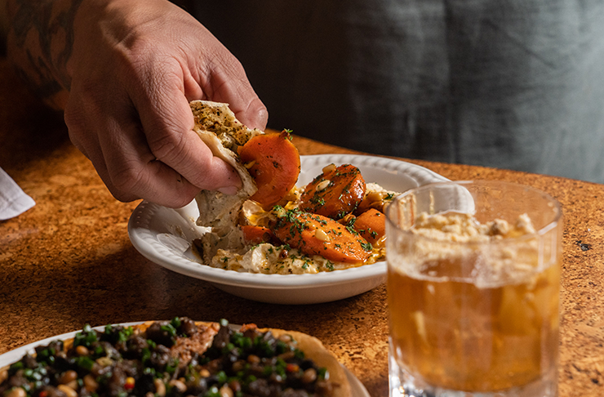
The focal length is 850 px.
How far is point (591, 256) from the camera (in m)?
0.565
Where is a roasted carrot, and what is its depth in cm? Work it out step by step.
Position in the image: (320, 236)
Opposite edges: (275, 220), (370, 254)
Apparent size = √((370 − 275)² + (254 − 220)²) = 101 px
Actual size ≈ 6.2 cm
Distance = focal length × actual size / apparent size = 850 × 6.2 / 101 = 52.2 cm
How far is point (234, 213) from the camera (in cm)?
56.7
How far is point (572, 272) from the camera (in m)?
0.548
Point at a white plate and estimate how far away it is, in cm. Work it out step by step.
Position in the image: (280, 289)
Opposite edges: (143, 255), (446, 179)
Apparent size = √((446 − 143)² + (255 − 179)²) = 312 px
Actual size ≈ 19.1 cm
Distance = focal length × actual size / apparent size = 850 × 19.1 / 312 = 52.0 cm
